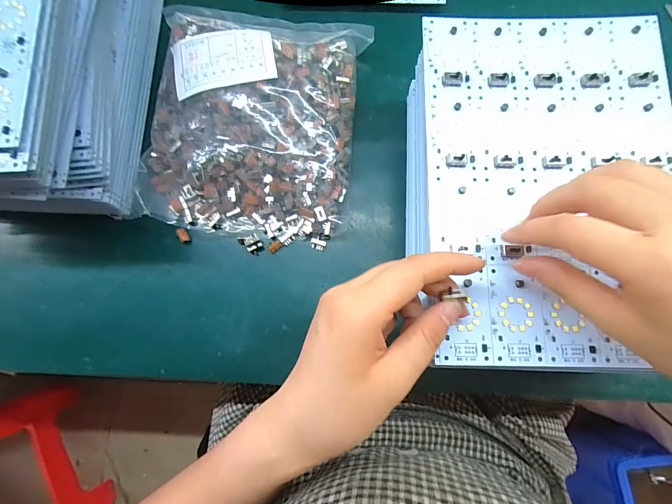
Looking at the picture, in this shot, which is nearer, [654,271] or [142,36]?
[654,271]

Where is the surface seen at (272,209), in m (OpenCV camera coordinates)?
(-0.056, -0.038, 0.305)

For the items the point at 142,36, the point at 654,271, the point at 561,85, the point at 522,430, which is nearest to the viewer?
the point at 654,271

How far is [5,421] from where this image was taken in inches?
30.42

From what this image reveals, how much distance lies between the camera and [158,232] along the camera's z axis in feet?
0.998

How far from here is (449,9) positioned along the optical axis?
1.117 ft

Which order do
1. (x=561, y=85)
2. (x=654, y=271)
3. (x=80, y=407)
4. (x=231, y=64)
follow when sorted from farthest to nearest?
(x=80, y=407), (x=231, y=64), (x=561, y=85), (x=654, y=271)

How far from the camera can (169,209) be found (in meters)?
0.306

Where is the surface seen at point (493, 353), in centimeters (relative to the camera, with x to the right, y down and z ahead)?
(9.4, 6.0, 20.4)

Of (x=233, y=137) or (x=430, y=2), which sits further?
(x=430, y=2)

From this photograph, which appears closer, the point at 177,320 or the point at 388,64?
the point at 177,320

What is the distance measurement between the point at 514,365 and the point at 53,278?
37.2cm

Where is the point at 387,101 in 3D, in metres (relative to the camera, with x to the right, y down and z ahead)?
(0.049, -0.145, 0.329)

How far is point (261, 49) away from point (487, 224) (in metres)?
0.232

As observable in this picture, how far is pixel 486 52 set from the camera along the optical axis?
242 millimetres

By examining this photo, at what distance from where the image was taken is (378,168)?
1.042 ft

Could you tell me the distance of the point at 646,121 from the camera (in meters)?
0.227

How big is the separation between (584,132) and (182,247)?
32.3 centimetres

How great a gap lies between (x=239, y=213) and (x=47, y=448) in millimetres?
882

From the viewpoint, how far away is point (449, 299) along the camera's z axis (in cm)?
18.4

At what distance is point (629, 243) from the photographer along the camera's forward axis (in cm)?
13.8

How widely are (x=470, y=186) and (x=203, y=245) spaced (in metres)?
0.227

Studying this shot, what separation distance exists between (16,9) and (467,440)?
0.459 m
